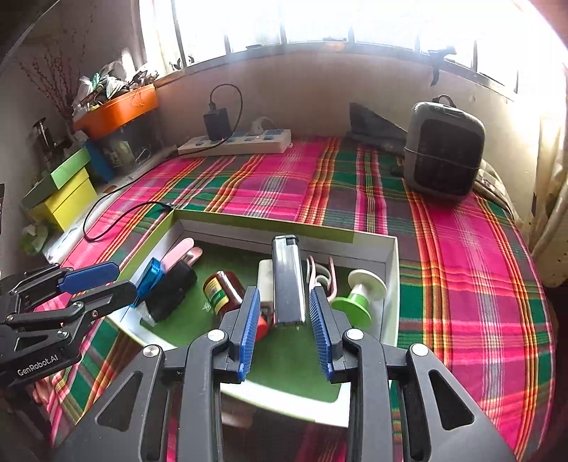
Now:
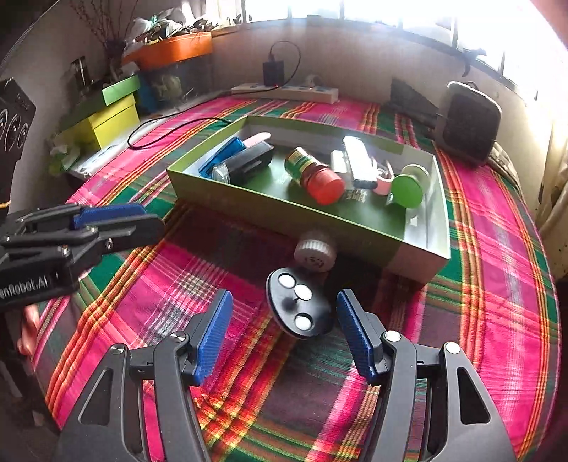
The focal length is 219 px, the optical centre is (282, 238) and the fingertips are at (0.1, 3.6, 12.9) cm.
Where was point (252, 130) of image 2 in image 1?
[183, 225]
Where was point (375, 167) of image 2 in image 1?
[313, 277]
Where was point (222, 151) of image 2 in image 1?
[142, 282]
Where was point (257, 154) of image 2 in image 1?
[175, 281]
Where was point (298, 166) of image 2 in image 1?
[213, 303]
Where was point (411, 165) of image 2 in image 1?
[359, 272]
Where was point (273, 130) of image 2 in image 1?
[203, 226]
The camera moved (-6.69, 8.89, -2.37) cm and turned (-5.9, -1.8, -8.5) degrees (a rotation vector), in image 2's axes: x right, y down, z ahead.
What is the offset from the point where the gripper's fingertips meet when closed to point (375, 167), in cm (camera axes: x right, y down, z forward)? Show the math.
In image 1: (313, 277)
Lens distortion: too large to triangulate
Depth by eye: about 19.6 cm
Right of the camera: about 9.3 cm
Down from the camera: about -7.1 cm
From the fingertips = (right, down, depth) - fingertips = (9.3, -7.1, 19.6) - (0.1, 3.6, 12.9) = (9.2, -10.7, 6.7) cm
Is that point where the fingertips would close? no
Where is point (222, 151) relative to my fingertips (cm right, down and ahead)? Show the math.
In image 1: (142, 282)
Lens distortion: too large to triangulate
Depth by eye: about 19.7 cm
Right of the camera: about -5.9 cm
Down from the camera: about -8.5 cm
From the fingertips = (right, down, depth) - fingertips = (-5.9, -8.5, 19.7) - (0.1, 3.6, 12.9) = (-6.0, -12.1, 6.8) cm
Is that point where the fingertips would close? no
